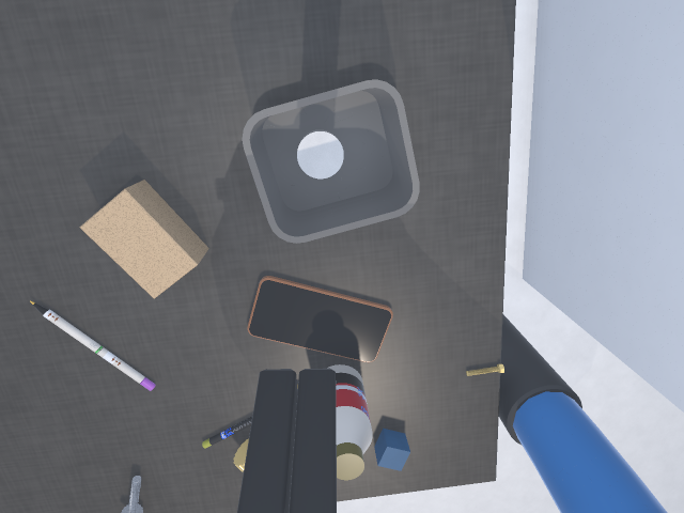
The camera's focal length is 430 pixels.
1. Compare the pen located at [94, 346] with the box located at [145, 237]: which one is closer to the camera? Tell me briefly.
The box is closer.
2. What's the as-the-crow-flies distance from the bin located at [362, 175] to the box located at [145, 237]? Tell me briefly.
About 19.9 cm.
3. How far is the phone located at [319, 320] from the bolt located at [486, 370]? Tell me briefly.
Just about 20.1 cm.
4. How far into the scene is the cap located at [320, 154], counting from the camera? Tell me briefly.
Approximately 37.0 cm.
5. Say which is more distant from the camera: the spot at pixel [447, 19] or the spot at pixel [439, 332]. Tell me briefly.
My answer is the spot at pixel [439, 332].
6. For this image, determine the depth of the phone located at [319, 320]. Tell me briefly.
It's roughly 44.4 cm from the lens.
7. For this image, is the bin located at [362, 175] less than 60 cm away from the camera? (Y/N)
Y.
